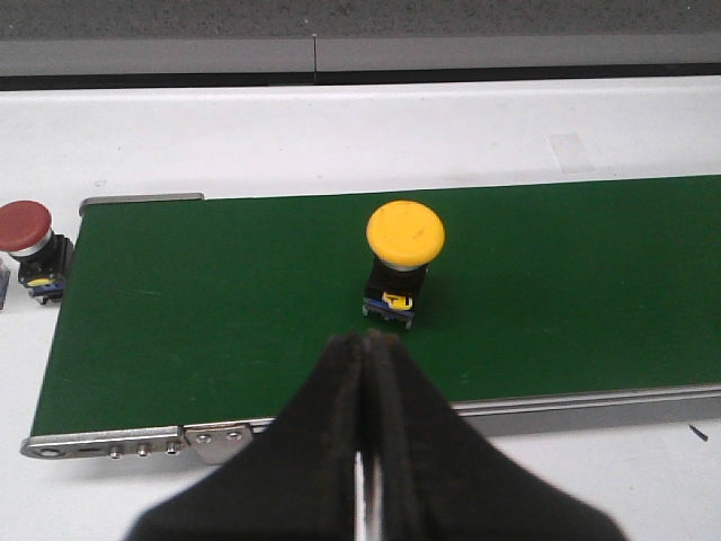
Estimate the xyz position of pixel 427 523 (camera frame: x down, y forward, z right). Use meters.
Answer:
(0.031, 0.062, 0.007)

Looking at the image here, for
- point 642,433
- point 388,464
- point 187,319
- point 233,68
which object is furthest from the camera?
point 233,68

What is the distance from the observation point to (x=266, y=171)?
470 mm

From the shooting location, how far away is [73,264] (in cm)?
33.5

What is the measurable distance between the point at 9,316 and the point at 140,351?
145mm

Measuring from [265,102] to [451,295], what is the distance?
28.7 centimetres

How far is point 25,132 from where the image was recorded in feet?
1.59

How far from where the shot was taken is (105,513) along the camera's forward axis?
32.1cm

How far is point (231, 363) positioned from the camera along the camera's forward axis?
303 millimetres

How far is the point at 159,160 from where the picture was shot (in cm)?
47.2

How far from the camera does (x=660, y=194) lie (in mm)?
382

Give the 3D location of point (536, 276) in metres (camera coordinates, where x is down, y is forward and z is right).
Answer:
(0.019, 0.342, 0.108)

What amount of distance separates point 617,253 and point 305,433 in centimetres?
32.5

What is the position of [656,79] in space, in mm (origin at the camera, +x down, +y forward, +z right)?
(-165, 555, 294)

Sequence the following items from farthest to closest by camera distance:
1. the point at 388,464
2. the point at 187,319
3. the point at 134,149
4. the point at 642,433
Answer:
the point at 134,149, the point at 642,433, the point at 187,319, the point at 388,464

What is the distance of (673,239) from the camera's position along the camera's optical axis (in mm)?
361

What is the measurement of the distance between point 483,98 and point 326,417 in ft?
1.62

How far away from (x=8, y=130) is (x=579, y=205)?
473 millimetres

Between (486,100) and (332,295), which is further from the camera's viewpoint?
(486,100)

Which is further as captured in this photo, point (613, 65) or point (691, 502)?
point (613, 65)

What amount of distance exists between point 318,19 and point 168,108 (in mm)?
158

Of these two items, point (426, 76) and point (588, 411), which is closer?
point (588, 411)

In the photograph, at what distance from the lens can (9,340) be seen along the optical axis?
0.37m
